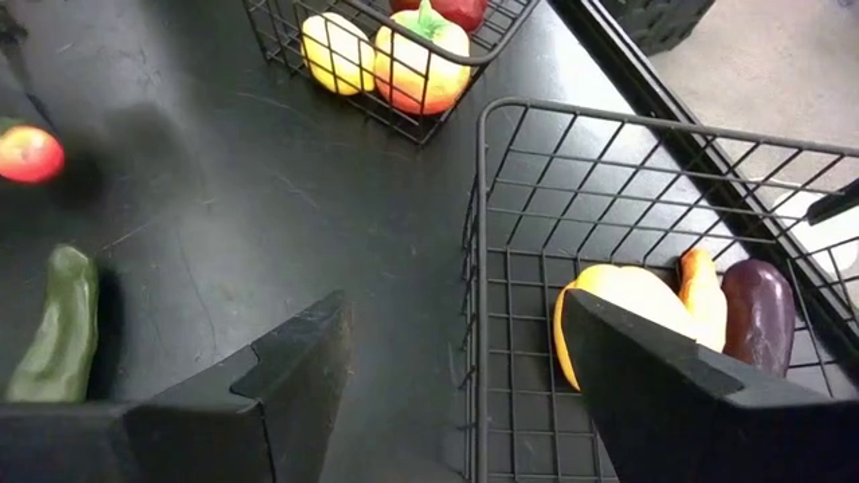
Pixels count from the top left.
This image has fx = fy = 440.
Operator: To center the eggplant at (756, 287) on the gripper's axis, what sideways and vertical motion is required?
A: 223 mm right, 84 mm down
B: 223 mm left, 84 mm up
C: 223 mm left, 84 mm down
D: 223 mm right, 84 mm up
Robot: A
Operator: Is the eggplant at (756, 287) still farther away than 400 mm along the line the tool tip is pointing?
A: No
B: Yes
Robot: A
